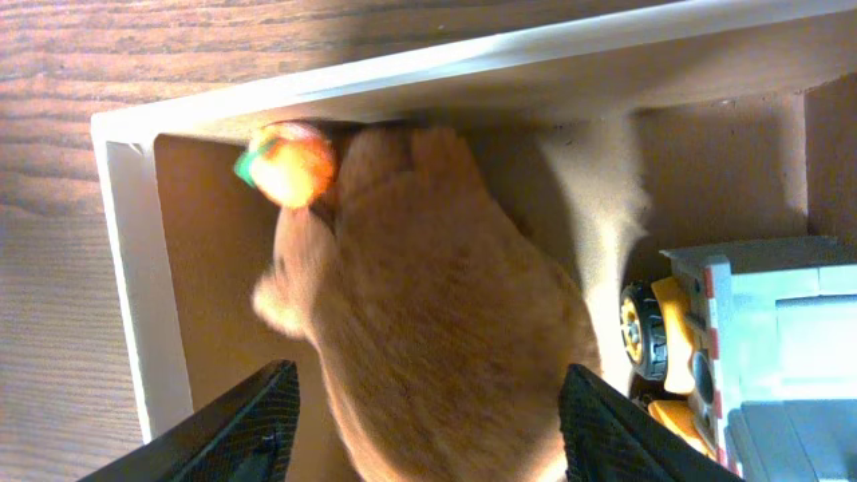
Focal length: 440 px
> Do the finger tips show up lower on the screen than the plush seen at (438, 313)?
yes
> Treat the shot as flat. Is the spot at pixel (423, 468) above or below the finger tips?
below
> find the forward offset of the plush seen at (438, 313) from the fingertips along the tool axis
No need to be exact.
2 cm
